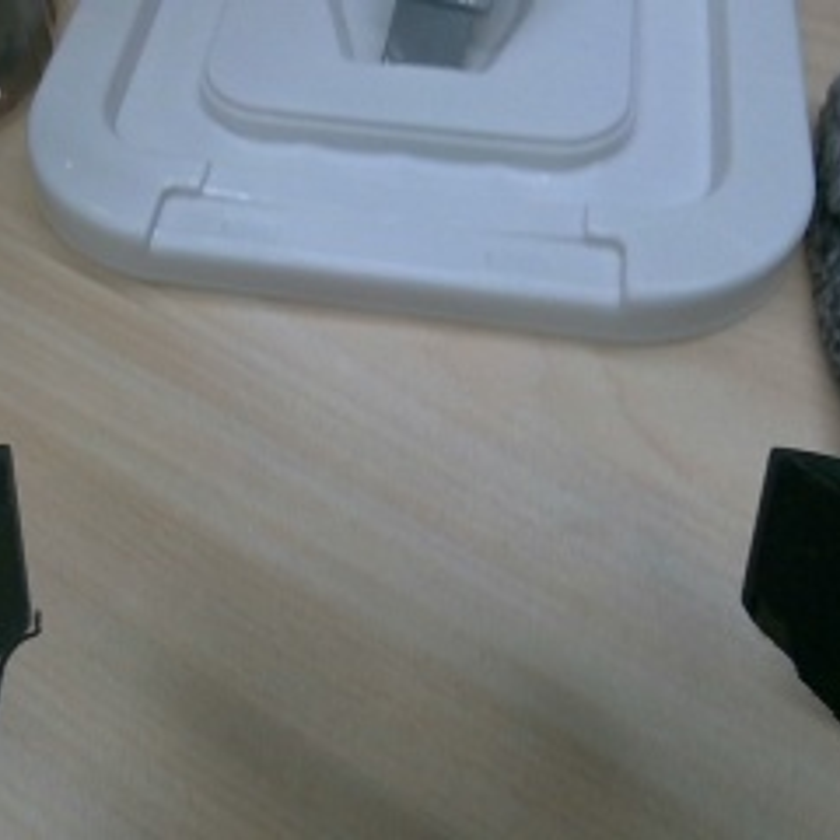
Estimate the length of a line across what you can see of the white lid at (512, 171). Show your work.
True size ~ 15.9 cm
Edges: (36, 171), (810, 171)
Apparent size = 810 - 36 = 774 px
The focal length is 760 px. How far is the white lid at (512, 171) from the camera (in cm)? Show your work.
Distance from the camera = focal length * true size / apparent size = 760 * 15.9 / 774 = 15.6 cm
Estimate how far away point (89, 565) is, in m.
0.134
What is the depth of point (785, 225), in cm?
14.7
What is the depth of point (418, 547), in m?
0.133
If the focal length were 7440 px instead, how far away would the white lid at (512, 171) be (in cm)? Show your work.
Distance from the camera = focal length * true size / apparent size = 7440 * 15.9 / 774 = 152.8 cm
